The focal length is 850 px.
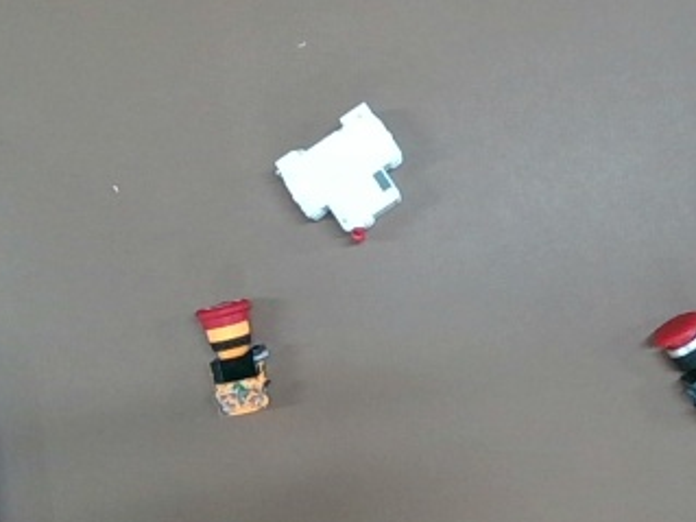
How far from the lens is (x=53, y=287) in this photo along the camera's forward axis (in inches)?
24.54

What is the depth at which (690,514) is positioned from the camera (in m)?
0.580

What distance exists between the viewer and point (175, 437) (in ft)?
2.017

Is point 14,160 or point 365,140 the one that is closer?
point 365,140

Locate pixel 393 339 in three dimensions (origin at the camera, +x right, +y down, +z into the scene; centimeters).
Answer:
(3.3, 5.6, 60.2)

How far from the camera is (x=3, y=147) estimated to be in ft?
2.060

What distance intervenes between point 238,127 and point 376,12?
0.126 m

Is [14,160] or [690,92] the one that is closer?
[690,92]

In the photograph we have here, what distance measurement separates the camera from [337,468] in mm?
604

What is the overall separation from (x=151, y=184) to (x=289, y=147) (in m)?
0.101

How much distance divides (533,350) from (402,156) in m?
0.166

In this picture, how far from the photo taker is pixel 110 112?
2.037 ft

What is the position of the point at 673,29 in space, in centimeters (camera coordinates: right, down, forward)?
(22.9, -16.3, 58.5)

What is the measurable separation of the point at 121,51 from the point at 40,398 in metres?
0.254

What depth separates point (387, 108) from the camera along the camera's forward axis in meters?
0.603

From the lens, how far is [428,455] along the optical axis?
598mm

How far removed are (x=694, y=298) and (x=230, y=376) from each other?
1.086ft

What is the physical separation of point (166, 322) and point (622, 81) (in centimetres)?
36.6

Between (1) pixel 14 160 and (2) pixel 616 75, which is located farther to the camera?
(1) pixel 14 160

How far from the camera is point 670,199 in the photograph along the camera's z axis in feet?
1.916

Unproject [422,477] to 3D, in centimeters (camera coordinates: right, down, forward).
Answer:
(5.4, 15.6, 59.9)
